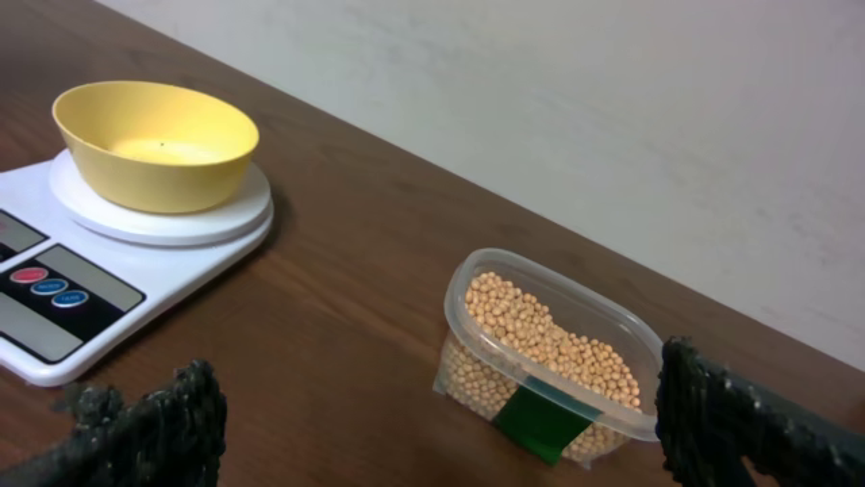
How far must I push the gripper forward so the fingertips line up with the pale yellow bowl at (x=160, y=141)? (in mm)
266
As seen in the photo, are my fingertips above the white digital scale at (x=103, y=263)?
no
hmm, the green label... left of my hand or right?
right
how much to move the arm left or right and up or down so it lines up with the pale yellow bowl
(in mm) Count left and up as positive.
(210, 1)
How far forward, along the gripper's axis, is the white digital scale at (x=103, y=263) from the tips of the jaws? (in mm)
159
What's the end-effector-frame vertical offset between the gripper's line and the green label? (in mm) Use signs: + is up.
-140
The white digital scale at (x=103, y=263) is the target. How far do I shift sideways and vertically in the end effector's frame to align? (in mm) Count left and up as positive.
(197, -49)
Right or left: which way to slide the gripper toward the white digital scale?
left
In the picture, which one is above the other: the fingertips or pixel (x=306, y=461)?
the fingertips
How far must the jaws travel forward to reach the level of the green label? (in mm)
126
